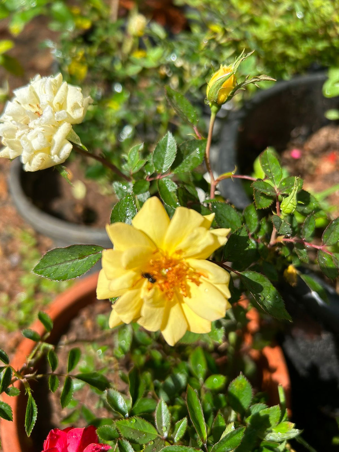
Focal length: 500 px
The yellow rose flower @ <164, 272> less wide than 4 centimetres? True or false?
false
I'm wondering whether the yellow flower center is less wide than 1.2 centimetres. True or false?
false
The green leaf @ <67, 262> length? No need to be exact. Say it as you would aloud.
three centimetres
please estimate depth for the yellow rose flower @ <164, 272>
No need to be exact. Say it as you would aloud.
twenty-two centimetres
